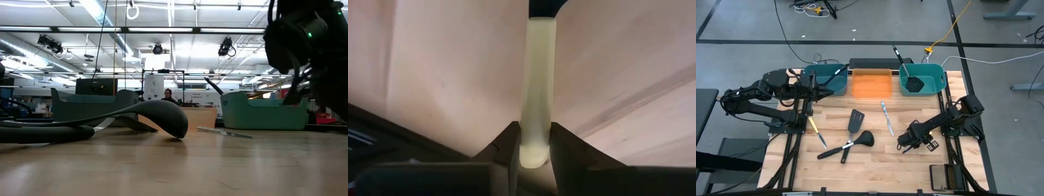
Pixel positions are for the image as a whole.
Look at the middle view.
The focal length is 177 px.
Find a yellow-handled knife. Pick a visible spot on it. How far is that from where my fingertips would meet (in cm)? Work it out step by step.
Where the fingertips would meet: at (537, 129), depth ≈ 10.9 cm
Yellow-handled knife: at (538, 71), depth ≈ 8.2 cm
Forward = object depth - fingertip depth = 8.2 - 10.9 = -2.7 cm
Right of the fingertips ≈ -0.2 cm
Down from the fingertips ≈ -3.2 cm
Distance = √(forward² + right² + down²) = √((-2.7)² + (-0.2)² + (-3.2)²) = 4.2 cm
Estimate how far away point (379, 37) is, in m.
0.10
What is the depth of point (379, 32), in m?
0.10
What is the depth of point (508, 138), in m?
0.08
